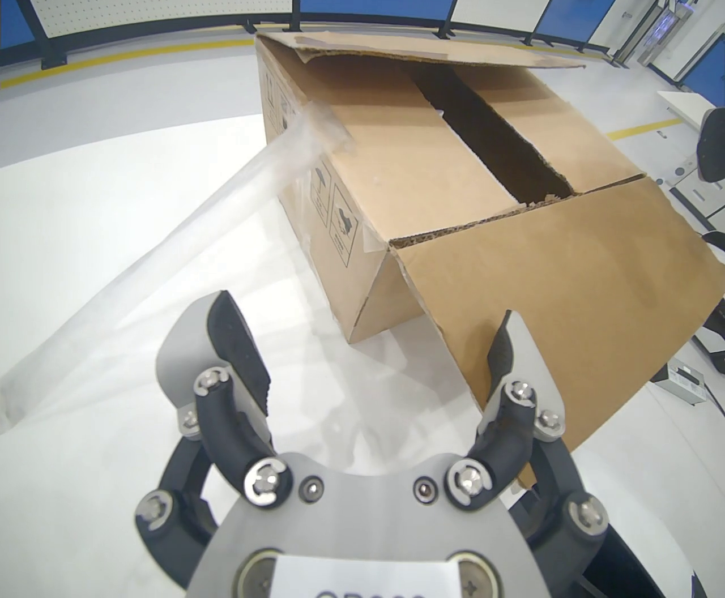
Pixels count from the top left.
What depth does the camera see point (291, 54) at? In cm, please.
20.9 cm
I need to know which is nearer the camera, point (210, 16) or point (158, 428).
point (158, 428)
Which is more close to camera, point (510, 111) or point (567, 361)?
point (567, 361)
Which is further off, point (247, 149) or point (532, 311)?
point (247, 149)
